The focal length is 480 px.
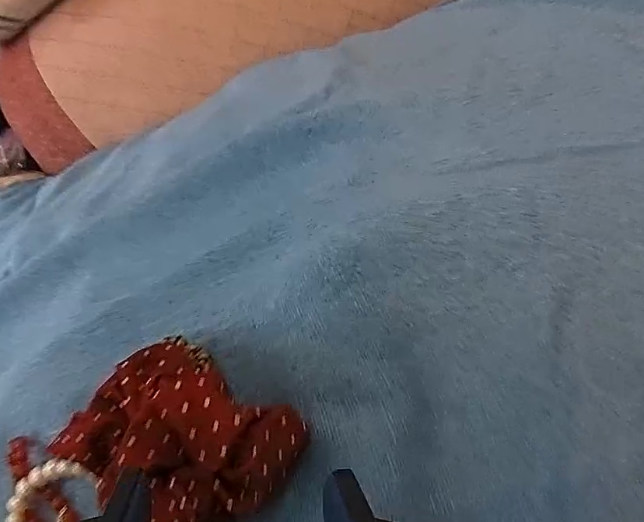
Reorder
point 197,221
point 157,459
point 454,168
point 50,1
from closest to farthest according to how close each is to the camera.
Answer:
point 157,459
point 454,168
point 197,221
point 50,1

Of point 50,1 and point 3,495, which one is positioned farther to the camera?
point 50,1

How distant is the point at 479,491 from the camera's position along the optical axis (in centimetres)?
12.4

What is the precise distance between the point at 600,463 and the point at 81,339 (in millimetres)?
242

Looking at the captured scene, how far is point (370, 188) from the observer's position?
0.228 metres

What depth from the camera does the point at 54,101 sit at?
450 millimetres

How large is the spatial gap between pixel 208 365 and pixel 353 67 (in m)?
0.257

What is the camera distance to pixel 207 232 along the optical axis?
25.6cm

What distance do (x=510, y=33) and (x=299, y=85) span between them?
6.45 inches

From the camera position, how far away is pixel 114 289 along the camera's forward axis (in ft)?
0.841

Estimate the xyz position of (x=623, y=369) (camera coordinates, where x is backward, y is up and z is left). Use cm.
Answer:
(-13.3, -2.9, -10.2)

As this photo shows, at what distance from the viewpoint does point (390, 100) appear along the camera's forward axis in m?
0.283

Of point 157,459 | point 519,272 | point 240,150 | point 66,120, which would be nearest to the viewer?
point 157,459

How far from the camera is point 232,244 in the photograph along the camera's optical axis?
0.238m

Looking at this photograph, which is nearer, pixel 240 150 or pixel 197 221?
pixel 197 221

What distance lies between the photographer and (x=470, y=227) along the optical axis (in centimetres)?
18.9

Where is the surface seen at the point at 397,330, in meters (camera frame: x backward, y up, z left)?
(-0.170, -0.024, -0.028)

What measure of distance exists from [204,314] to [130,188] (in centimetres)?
18.1

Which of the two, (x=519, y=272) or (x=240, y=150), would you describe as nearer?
(x=519, y=272)

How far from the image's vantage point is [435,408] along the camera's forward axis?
0.147 metres

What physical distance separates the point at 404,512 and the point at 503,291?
8.6 centimetres

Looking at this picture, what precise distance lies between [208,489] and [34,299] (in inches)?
9.20

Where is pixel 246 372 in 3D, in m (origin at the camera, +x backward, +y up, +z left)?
(-0.182, -0.044, 0.029)
